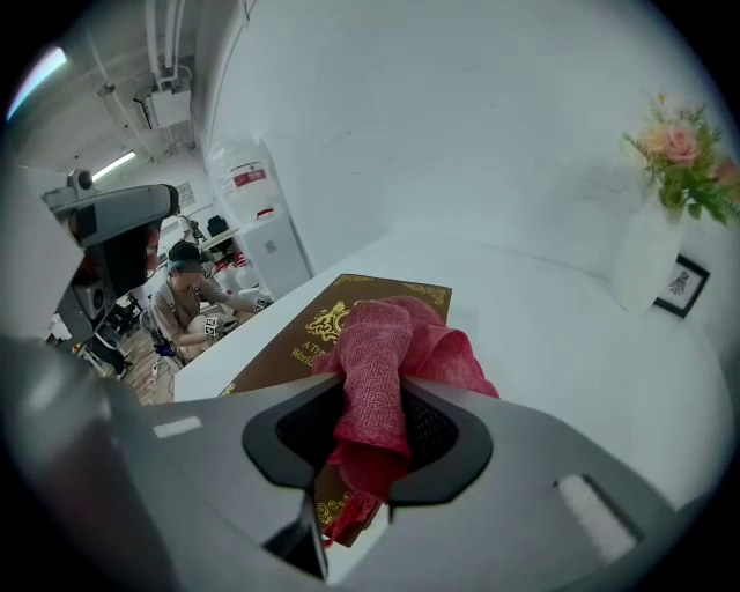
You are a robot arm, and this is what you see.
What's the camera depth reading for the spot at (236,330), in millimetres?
250
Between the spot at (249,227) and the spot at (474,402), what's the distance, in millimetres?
1089
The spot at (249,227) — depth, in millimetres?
795
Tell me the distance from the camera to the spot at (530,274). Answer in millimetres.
240
